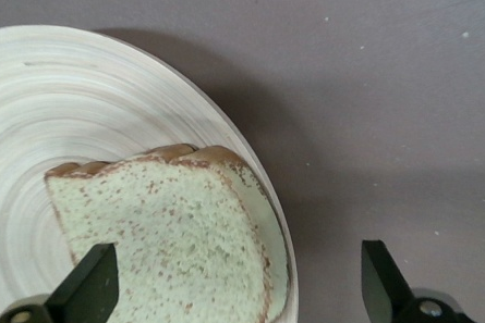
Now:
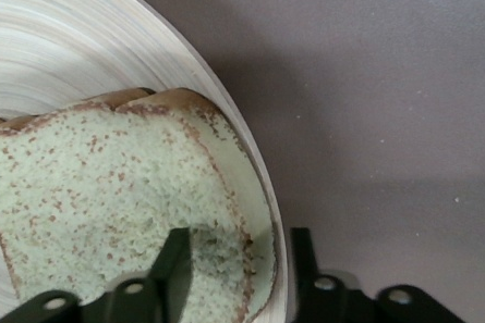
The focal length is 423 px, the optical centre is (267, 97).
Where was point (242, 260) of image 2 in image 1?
[263, 277]
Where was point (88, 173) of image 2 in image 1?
[146, 209]
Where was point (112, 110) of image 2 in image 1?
[167, 162]
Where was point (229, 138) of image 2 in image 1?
[253, 185]
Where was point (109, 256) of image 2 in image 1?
[160, 273]
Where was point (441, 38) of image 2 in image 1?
[420, 104]
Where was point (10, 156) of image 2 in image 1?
[85, 194]
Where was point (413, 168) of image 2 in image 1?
[401, 206]
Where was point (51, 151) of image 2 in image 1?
[118, 191]
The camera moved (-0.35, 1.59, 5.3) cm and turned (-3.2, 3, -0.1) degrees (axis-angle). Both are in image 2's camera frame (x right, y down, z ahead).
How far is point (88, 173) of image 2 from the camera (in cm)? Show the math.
Same point in image 1: (146, 209)
Lens distortion: small
Without the rotation = (146, 209) rotated by (3.2, -3, 0.1) degrees = (123, 185)
Shift in x = 123 - 88 = 35 px
Pixels from centre = 123 - 267 = -144 px
Depth = (focal length · move right - pixels from centre · move ahead) / shift = (423 · (-0.35) - (-144) · 5.3) / 35 = (-148.05 - (-763.2)) / 35 = 615.15 / 35 = 17.6 cm
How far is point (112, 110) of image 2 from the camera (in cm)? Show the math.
Same point in image 1: (167, 162)
Lens distortion: small
Without the rotation = (167, 162) rotated by (3.2, -3, 0.1) degrees = (144, 139)
Shift in x = 144 - 112 = 32 px
Pixels from centre = 144 - 267 = -123 px
Depth = (focal length · move right - pixels from centre · move ahead) / shift = (423 · (-0.35) - (-123) · 5.3) / 32 = (-148.05 - (-651.9)) / 32 = 503.85 / 32 = 15.7 cm
